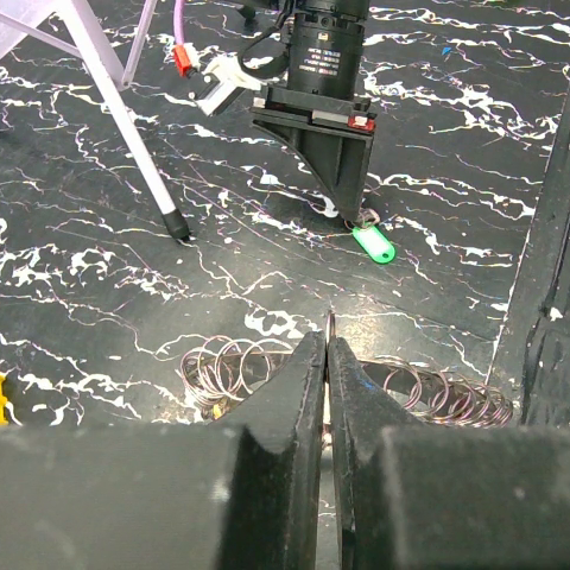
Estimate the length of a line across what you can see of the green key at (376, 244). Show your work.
True span ≈ 4.1 cm
Edges: (362, 228), (390, 260)
Span in pixels = √((390 - 362)² + (260 - 228)²) = 43 px
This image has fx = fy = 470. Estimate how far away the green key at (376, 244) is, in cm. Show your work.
Depth = focal length × true span / span in pixels = 470 × 4.1 / 43 = 44.8 cm
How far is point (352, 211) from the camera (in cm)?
41.3
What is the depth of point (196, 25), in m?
0.615
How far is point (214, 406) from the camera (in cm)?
36.2
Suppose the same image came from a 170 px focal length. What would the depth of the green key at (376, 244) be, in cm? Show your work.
Depth = focal length × true span / span in pixels = 170 × 4.1 / 43 = 16.2 cm
